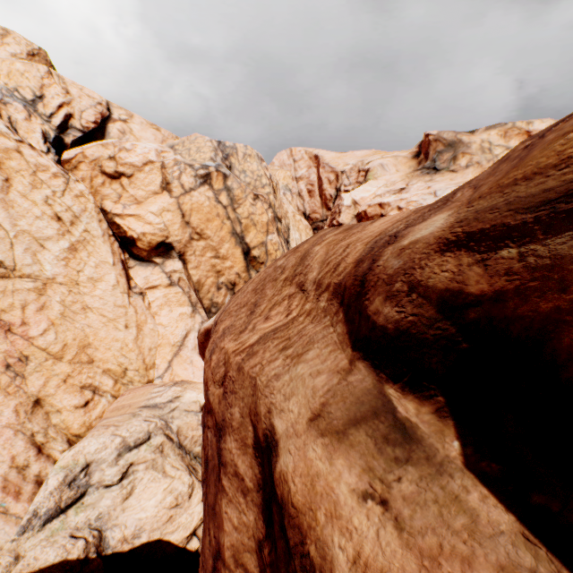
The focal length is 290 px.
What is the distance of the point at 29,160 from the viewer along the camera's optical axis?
17359 mm

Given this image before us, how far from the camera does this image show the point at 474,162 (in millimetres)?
28875

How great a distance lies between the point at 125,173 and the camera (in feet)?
75.3

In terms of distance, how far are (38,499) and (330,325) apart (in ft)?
43.1

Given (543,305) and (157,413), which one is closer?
(543,305)

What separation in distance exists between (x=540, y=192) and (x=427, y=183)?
31.8 m

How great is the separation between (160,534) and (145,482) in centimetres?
218

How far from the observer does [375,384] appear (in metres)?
3.17

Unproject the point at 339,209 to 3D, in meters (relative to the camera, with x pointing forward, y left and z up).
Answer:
(32.91, -6.12, 8.89)

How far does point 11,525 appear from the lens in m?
10.2

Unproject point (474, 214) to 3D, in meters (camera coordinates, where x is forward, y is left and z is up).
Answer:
(2.74, -1.80, 0.69)

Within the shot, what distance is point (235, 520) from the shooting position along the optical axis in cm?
418

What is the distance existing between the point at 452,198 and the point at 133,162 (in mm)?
25721

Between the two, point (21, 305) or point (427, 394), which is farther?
point (21, 305)

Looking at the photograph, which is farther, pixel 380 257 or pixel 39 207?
pixel 39 207

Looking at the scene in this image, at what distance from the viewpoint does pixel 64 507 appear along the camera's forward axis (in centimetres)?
1072

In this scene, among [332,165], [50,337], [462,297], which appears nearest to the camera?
[462,297]

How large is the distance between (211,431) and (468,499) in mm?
4673

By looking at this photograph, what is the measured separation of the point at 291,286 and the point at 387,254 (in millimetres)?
2302

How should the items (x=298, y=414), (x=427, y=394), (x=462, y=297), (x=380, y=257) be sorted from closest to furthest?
(x=462, y=297), (x=427, y=394), (x=298, y=414), (x=380, y=257)

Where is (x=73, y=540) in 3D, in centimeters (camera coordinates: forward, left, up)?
(1020, 757, -904)

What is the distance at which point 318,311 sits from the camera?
186 inches

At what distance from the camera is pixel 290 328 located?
15.6 feet
